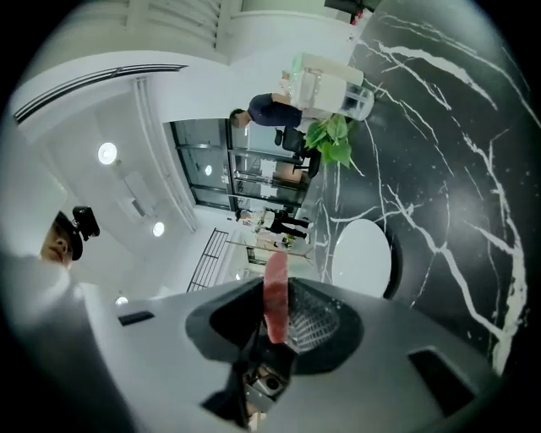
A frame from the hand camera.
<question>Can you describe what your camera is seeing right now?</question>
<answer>My gripper is holding a soft-looking pinkish-red item near a black marble-patterned surface with a white round object and a leafy green plant on it, while people are visible in a bright room beyond.</answer>
<question>Pick the nearer of the surface at x=172, y=157 and the surface at x=166, y=221.</question>
<answer>surface at x=172, y=157</answer>
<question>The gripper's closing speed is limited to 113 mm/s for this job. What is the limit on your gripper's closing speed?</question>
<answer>113 mm/s</answer>
<question>Which is nearer to the camera, would you say: the meat located at x=276, y=291 or the surface at x=262, y=200?</question>
<answer>meat located at x=276, y=291</answer>
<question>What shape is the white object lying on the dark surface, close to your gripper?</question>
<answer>Round and flat</answer>
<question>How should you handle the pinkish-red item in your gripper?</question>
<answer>Hold it gently but securely so it isn't squashed or dropped.</answer>
